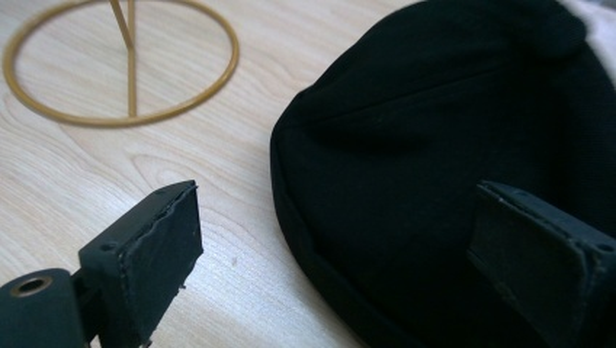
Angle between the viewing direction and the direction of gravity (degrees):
35
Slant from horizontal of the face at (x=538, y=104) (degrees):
76
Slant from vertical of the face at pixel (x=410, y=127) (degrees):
46
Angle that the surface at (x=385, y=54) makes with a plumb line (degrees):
55
